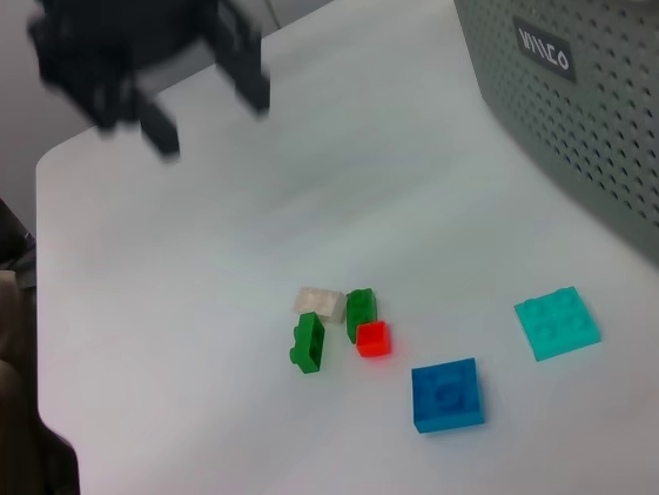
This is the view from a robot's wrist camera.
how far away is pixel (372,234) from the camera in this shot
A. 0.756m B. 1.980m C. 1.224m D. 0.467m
D. 0.467m
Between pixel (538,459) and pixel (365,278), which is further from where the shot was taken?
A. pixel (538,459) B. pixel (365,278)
B. pixel (365,278)
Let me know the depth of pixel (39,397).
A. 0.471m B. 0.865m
A. 0.471m
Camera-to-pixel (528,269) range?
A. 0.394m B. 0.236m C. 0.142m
A. 0.394m
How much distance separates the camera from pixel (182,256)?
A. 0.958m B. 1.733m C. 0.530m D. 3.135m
C. 0.530m
